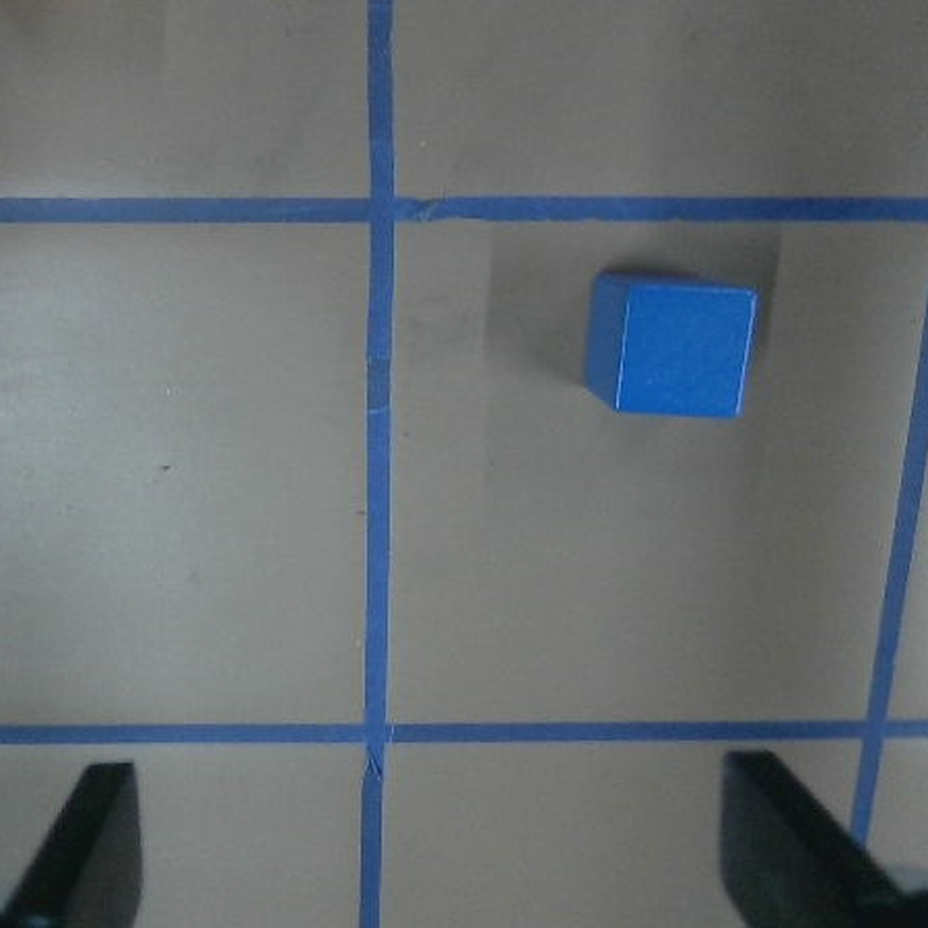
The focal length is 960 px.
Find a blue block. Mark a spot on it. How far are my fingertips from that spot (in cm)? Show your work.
Where the fingertips would meet: pixel (423, 778), depth ~ 16.0 cm
Blue block: pixel (671, 335), depth ~ 36.2 cm
Ahead = object depth - fingertip depth = 36.2 - 16.0 = 20.2 cm
Right of the fingertips ~ 10.8 cm
Down from the fingertips ~ -9.5 cm
Total distance = sqrt(ahead**2 + right**2 + down**2) = sqrt(20.2**2 + 10.8**2 + (-9.5)**2) = 24.8 cm
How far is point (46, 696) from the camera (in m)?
0.447
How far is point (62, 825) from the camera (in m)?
0.125
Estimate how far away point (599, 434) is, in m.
0.422
